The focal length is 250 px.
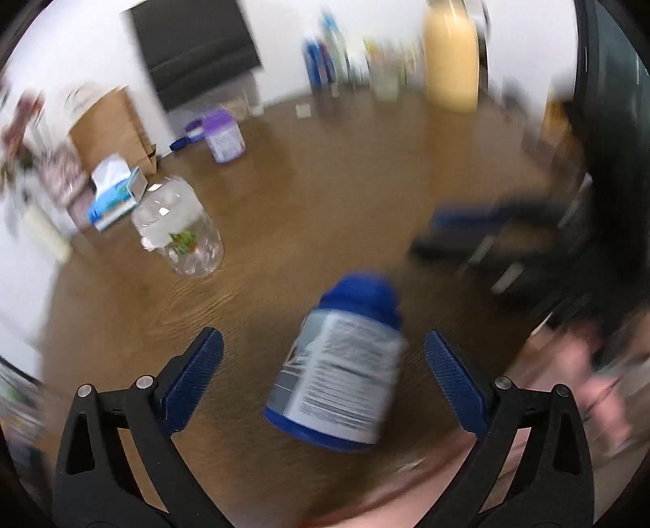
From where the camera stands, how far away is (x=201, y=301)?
236 mm

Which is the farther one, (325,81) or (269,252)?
(325,81)

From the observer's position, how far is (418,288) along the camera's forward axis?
20.8 centimetres

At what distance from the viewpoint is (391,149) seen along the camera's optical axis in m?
0.36

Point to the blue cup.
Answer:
(343,365)

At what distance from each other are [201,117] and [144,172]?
22.4 cm

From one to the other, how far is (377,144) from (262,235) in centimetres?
24.5

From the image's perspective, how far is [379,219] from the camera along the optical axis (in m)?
0.27

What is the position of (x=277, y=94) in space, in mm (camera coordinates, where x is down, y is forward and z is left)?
(-500, 631, 139)

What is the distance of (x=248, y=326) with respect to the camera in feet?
0.69

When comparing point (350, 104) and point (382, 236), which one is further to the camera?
point (350, 104)

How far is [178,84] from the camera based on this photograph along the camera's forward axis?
0.38 meters

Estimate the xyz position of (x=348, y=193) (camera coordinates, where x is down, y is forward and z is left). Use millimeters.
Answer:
(-82, 302, -32)

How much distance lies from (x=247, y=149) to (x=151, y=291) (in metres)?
0.32

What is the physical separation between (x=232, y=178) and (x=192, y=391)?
1.194 feet

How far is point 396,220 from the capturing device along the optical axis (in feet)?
0.85

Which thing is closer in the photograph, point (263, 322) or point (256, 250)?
point (263, 322)

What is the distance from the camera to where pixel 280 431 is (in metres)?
0.15
